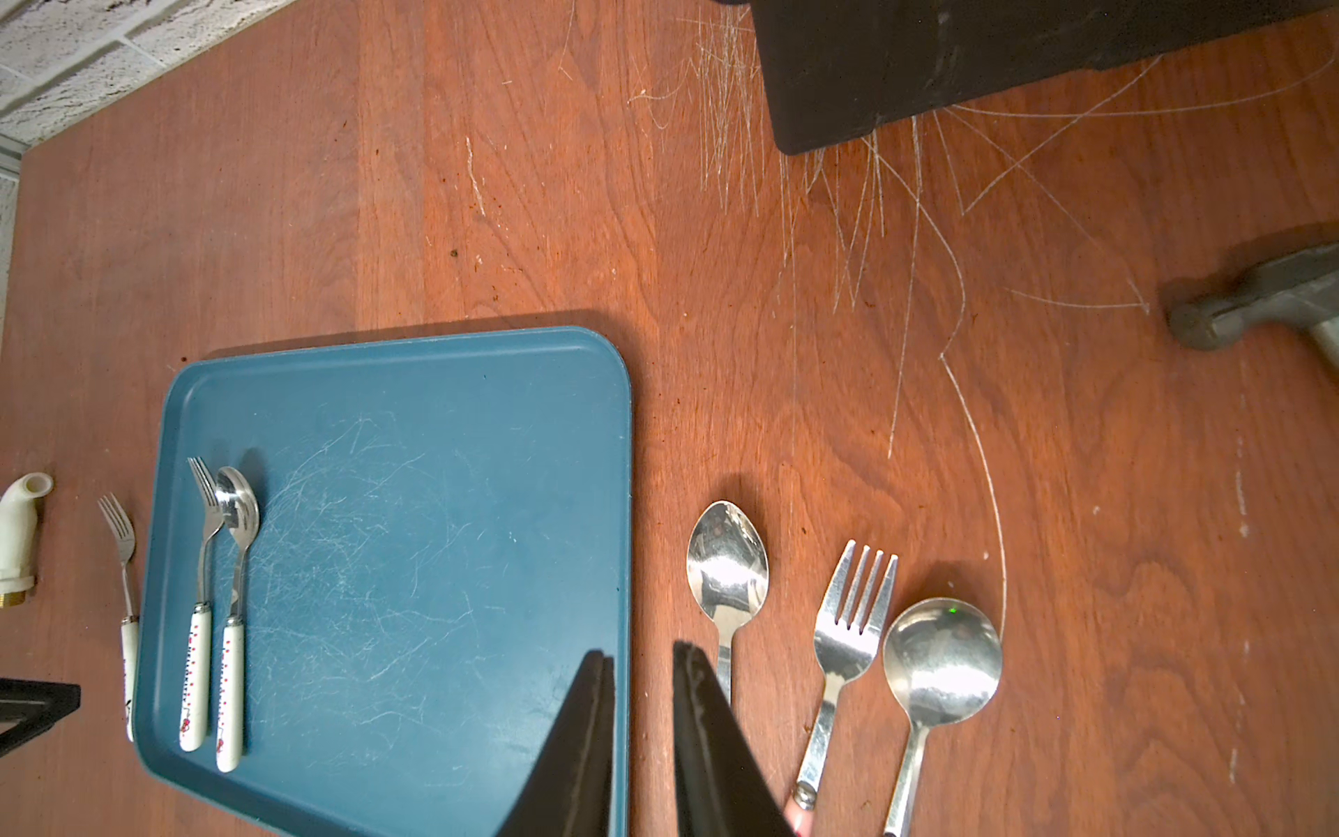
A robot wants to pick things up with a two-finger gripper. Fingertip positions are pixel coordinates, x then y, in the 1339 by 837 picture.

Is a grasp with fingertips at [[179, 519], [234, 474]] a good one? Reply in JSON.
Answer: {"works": false, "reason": "finger_hits_object"}

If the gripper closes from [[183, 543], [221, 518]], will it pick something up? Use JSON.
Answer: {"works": false, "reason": "misses"}

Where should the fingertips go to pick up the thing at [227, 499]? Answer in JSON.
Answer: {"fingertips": [[216, 524], [278, 472]]}

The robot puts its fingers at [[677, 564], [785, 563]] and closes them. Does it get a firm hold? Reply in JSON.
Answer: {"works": true}

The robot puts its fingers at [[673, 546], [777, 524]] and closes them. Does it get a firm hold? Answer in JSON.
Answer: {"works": true}

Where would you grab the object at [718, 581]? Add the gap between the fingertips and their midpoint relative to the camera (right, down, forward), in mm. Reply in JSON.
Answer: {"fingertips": [[669, 559], [796, 568]], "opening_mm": 55, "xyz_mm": [34, 61, 204]}

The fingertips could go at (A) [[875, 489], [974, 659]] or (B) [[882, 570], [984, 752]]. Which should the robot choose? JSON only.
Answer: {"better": "B", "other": "finger_hits_object"}

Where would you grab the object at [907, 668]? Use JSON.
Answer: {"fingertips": [[859, 692], [1020, 613]]}

